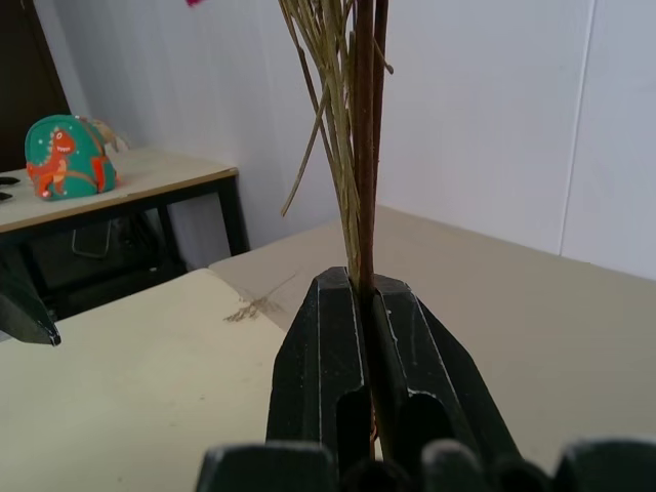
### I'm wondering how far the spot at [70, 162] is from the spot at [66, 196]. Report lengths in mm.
The vector from the spot at [66, 196] to the spot at [70, 162] has a length of 97 mm.

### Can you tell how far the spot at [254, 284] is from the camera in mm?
In this image, the depth of the spot at [254, 284] is roughly 589 mm.

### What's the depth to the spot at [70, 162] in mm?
The distance between the lens and the spot at [70, 162] is 1113 mm.

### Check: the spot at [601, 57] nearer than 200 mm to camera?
No.

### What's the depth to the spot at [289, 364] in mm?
Relative to the camera, the spot at [289, 364] sits at a depth of 64 mm.

